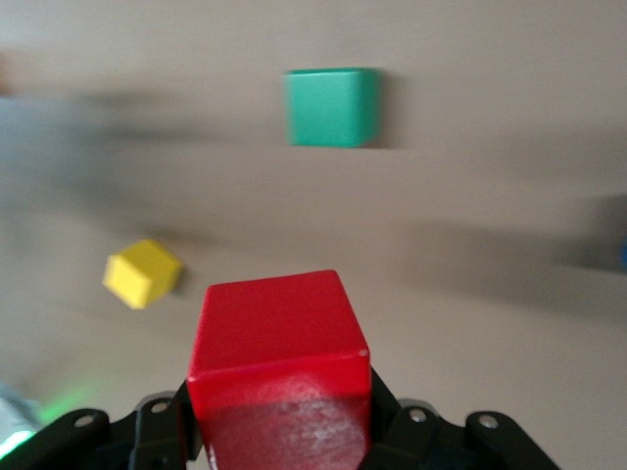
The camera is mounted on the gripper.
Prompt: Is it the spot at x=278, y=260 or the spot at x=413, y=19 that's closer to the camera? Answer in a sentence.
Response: Of the spot at x=278, y=260 and the spot at x=413, y=19, the camera is closer to the spot at x=413, y=19.

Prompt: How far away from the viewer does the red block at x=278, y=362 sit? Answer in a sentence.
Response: From the look of it, the red block at x=278, y=362 is 108 mm from the camera.

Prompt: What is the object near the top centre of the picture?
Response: A green block

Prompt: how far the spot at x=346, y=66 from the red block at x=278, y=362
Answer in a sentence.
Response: The spot at x=346, y=66 and the red block at x=278, y=362 are 243 mm apart.

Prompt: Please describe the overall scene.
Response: Several coloured blocks are visible on or above a plain, light greyish-beige surface, with a red one closest to the camera between black gripper parts. A green block and a smaller yellow block lie farther away. Parts of the background are blurred, and a green glow appears at the lower left.

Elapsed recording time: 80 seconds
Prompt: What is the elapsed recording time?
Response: 80 seconds

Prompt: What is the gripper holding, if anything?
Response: A red block

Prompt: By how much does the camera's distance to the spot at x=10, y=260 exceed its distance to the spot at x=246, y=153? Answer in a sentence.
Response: Seen from the camera, the spot at x=10, y=260 lies further off than the spot at x=246, y=153 by about 236 mm.

